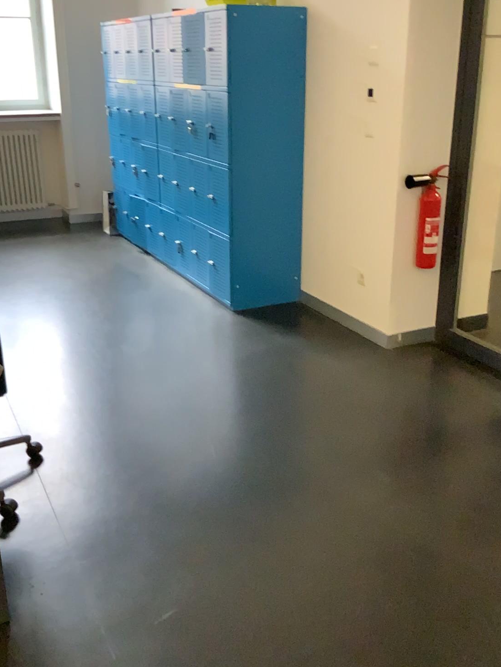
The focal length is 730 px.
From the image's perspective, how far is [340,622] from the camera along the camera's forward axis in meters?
2.02

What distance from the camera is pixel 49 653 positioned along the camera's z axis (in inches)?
75.8

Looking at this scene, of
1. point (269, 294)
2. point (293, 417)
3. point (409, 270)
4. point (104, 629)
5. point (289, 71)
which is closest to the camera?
point (104, 629)

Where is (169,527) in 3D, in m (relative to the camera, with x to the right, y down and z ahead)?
(-0.27, 0.64, 2.43)

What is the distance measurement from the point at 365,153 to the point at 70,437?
6.75ft

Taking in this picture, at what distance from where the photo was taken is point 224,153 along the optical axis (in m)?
4.17

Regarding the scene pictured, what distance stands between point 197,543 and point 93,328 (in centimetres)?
209

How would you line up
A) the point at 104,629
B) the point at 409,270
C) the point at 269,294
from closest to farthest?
the point at 104,629 → the point at 409,270 → the point at 269,294

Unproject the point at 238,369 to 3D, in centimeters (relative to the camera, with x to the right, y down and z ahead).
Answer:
(-6, 18, 362)

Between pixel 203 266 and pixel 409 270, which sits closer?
pixel 409 270

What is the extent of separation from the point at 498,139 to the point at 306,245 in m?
1.26

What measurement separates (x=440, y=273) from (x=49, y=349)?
6.99 feet

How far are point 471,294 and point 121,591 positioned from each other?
277 cm

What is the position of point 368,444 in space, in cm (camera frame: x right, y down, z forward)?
(47, 44, 293)

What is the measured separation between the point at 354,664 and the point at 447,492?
880mm

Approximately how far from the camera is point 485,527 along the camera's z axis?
7.90 feet

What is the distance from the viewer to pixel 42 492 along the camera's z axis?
2614 millimetres

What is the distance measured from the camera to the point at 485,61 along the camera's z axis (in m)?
3.67

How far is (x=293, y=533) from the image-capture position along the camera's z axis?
239 centimetres

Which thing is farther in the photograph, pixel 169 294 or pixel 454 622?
pixel 169 294

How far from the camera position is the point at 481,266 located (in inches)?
163

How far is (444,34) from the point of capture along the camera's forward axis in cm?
348

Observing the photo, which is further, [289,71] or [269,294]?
[269,294]
